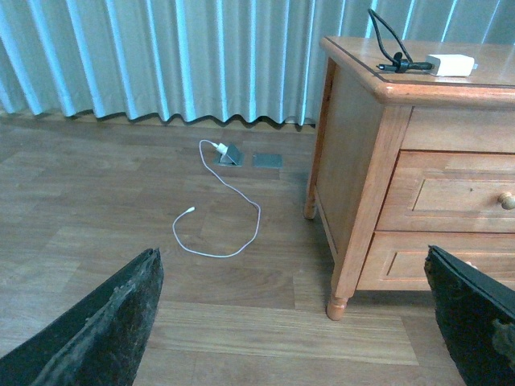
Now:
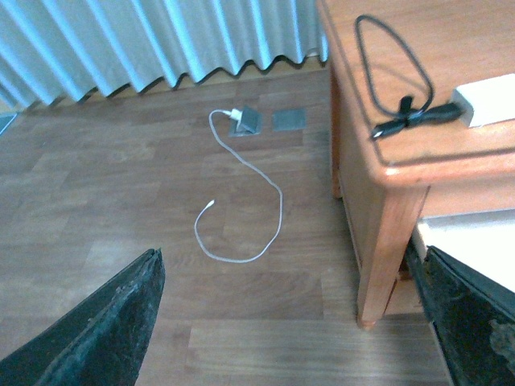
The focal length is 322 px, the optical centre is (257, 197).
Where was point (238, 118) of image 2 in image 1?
[224, 151]
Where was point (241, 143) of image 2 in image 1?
[223, 170]
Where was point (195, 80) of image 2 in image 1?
[187, 119]
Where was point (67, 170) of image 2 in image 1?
[44, 167]
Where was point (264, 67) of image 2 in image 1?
[249, 120]
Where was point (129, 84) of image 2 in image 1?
[123, 113]
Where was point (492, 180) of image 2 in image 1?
[451, 114]
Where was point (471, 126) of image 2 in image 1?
[438, 75]
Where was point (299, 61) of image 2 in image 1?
[280, 122]
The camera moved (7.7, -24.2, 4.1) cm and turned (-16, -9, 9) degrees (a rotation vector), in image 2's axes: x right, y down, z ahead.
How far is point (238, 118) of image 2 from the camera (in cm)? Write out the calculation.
In image 1: (224, 151)
Lens distortion: small
Corrected for the turn = (224, 151) rotated by (16, 9, -9) degrees = (259, 56)
Shift in y = 56 - 118 = -62 px
Pixels from centre = 56 - 197 = -141 px
Depth = (focal length * move down - pixels from centre * move ahead) / shift = (322 * (-24.2) - (-141) * 4.1) / (-62) = (-7792.4 - (-578.1)) / (-62) = -7214.3 / (-62) = 116.4 cm
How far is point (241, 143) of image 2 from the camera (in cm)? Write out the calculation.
In image 1: (223, 170)
Lens distortion: small
Corrected for the turn = (223, 170) rotated by (16, 9, -9) degrees = (262, 77)
Shift in y = 77 - 143 = -66 px
Pixels from centre = 77 - 197 = -120 px
Depth = (focal length * move down - pixels from centre * move ahead) / shift = (322 * (-24.2) - (-120) * 4.1) / (-66) = (-7792.4 - (-492)) / (-66) = -7300.4 / (-66) = 110.6 cm
